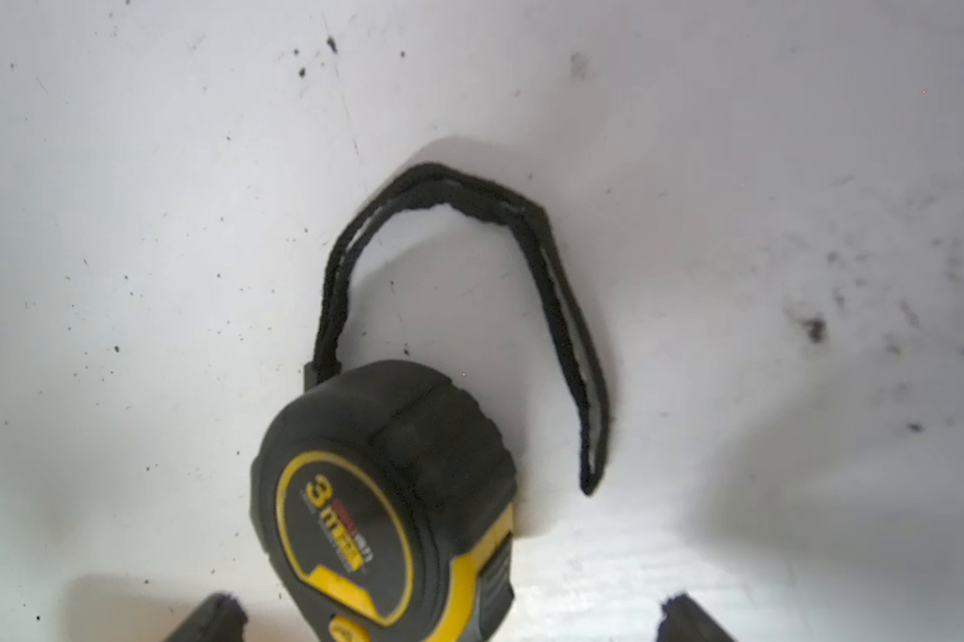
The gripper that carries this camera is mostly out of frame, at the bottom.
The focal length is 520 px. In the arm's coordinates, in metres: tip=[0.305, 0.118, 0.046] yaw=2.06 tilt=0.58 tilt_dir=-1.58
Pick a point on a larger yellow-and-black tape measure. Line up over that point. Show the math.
Larger yellow-and-black tape measure: pixel (384, 470)
Going straight down, the gripper lands at: (463, 596)
Offset right in the image ≈ -0.016 m
Offset up in the image ≈ 0.022 m
Image right, in the arm's axes = (cos(yaw), sin(yaw)) = (cos(2.06), sin(2.06)) = (-0.470, 0.883)
Image up, in the arm's axes = (-sin(yaw), cos(yaw)) = (-0.883, -0.470)
Move = offset right · image right + offset up · image up = -0.016 · (-0.470, 0.883) + 0.022 · (-0.883, -0.470) = (-0.012, -0.024) m
New position = tip + move = (0.305, 0.118) + (-0.012, -0.024) = (0.293, 0.094) m
Distance to move = √((-0.012)² + (-0.024)²) = 0.027 m
Lined up before the move (within 0.02 m)? 0.027 ≥ 0.02, so no
